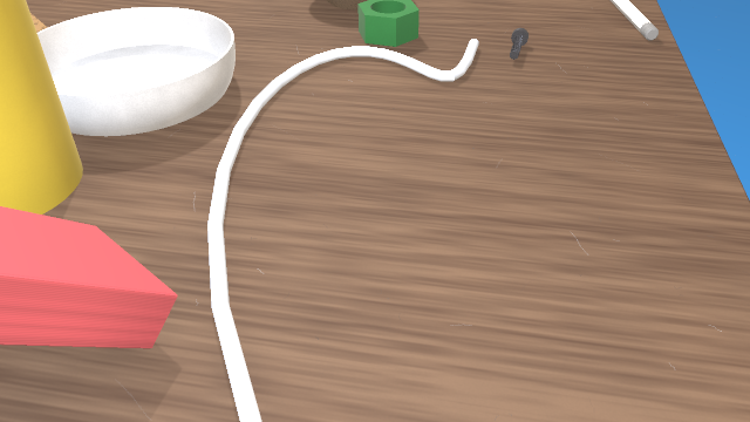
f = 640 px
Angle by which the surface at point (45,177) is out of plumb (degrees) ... 0
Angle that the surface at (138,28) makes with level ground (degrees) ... 79
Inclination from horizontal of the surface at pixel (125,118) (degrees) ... 76
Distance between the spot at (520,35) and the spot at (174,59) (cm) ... 23.2
